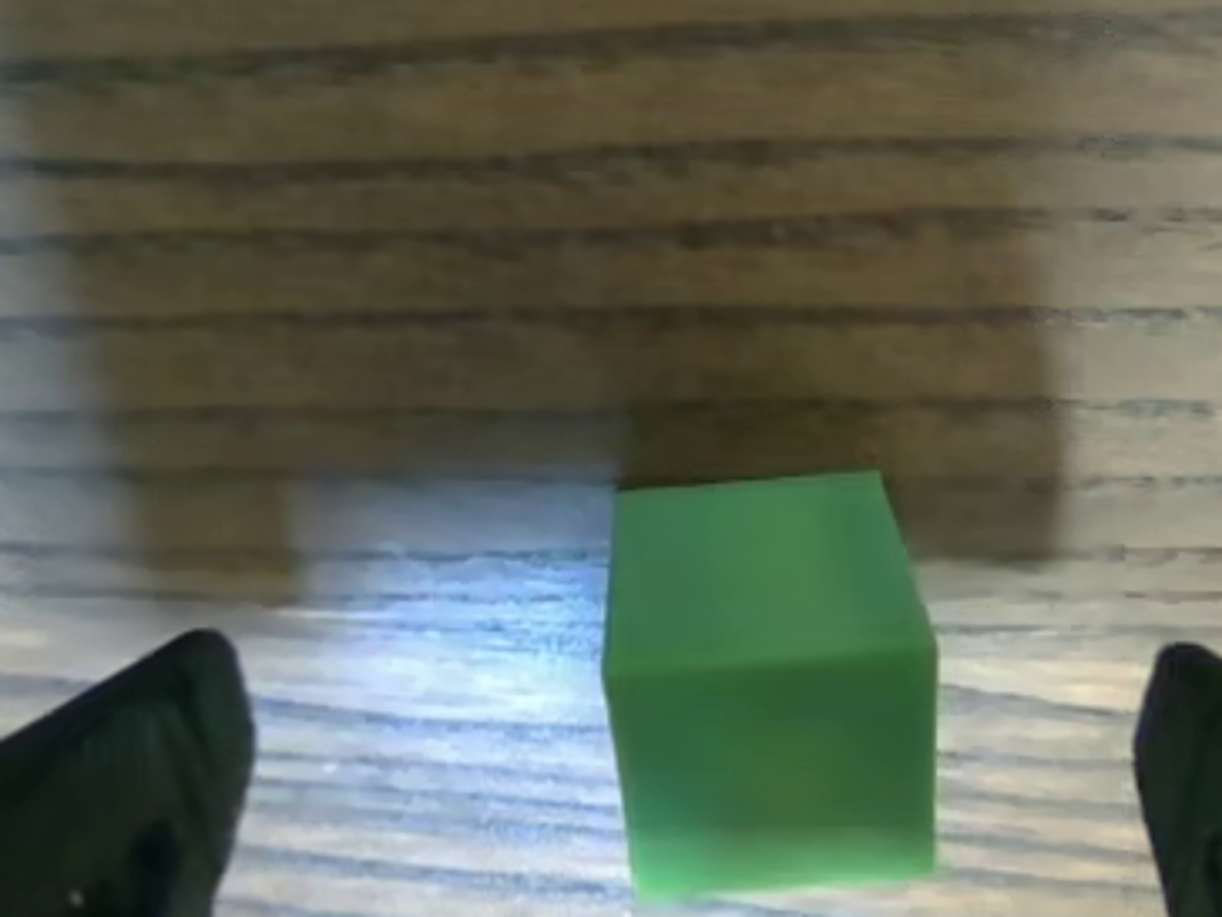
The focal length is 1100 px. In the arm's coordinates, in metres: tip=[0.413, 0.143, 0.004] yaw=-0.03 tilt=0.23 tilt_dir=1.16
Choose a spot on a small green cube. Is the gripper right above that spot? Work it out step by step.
Small green cube: pixel (770, 680)
Going straight down, the gripper lands at: (697, 686)
Error right in the image ~ 0.006 m
Error up in the image ~ 0.007 m
Image right, in the arm's axes = (cos(yaw), sin(yaw)) = (cos(-0.03), sin(-0.03)) = (1.000, -0.030)
Image up, in the arm's axes = (-sin(yaw), cos(yaw)) = (0.030, 1.000)
Move = error right * image right + error up * image up = 0.006 * (1.000, -0.030) + 0.007 * (0.030, 1.000) = (0.006, 0.007) m
Goal = tip + move = (0.413, 0.143) + (0.006, 0.007) = (0.419, 0.150) m
Length of the move = sqrt(0.006**2 + 0.007**2) = 0.009 m
Lined up (within 0.02 m)? 0.009 < 0.02, so yes
